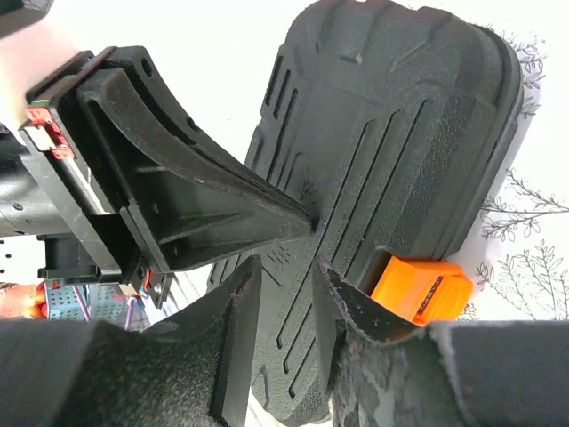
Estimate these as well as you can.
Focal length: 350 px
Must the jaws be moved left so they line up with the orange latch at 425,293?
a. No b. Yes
a.
